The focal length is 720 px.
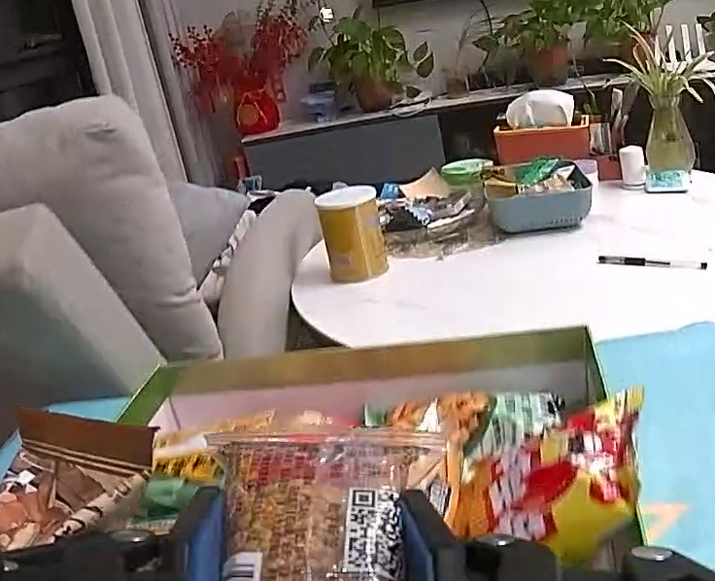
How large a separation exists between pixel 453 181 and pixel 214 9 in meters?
1.618

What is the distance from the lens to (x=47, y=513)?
19.1 centimetres

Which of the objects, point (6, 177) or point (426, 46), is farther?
point (426, 46)

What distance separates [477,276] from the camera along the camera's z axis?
0.927 metres

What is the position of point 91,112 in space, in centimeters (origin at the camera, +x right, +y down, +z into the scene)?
(-23.7, -16.4, 60.8)

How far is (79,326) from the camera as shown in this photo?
1.859 feet

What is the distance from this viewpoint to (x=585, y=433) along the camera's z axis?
0.921 feet

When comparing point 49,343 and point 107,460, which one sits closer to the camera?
point 107,460

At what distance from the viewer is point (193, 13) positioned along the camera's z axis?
2461 millimetres

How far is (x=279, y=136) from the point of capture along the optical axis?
2427 millimetres

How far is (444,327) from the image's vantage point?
80.9 centimetres

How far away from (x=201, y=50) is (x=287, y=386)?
2.225 meters

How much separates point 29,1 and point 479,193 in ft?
5.578

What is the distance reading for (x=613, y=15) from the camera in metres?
2.187

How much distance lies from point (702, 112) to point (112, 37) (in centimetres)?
195.7

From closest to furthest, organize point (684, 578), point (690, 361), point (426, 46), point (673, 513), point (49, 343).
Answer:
point (684, 578)
point (673, 513)
point (690, 361)
point (49, 343)
point (426, 46)

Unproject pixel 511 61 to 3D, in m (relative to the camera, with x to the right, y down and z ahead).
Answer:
(0.526, -0.776, 2.329)
